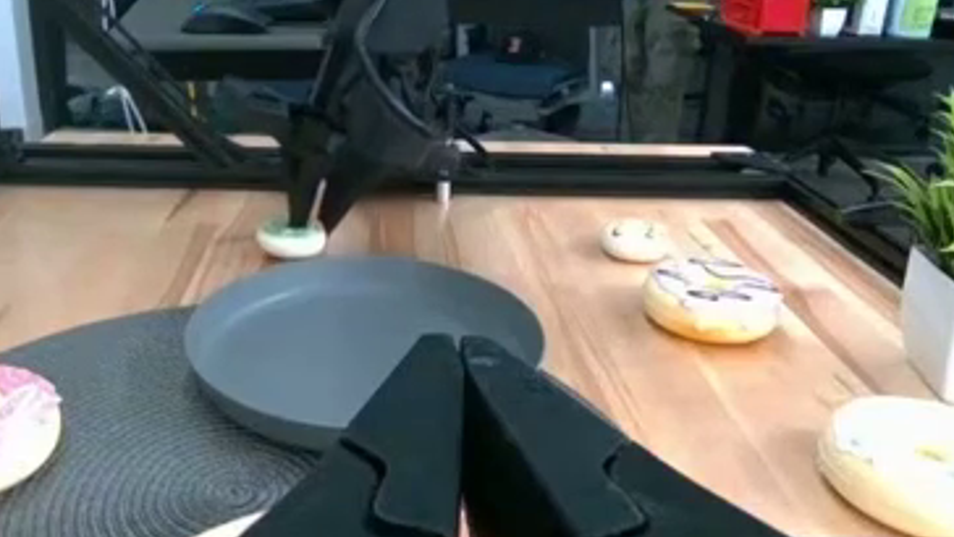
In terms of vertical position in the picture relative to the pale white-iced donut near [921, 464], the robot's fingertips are further up.
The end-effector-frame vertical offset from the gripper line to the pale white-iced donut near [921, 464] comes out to 166 millimetres down.
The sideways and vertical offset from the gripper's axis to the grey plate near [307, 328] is 54 millimetres left and 178 millimetres down.
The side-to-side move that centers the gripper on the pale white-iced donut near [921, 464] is 218 millimetres right.
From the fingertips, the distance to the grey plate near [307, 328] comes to 398 millimetres.
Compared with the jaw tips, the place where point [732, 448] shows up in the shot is lower.
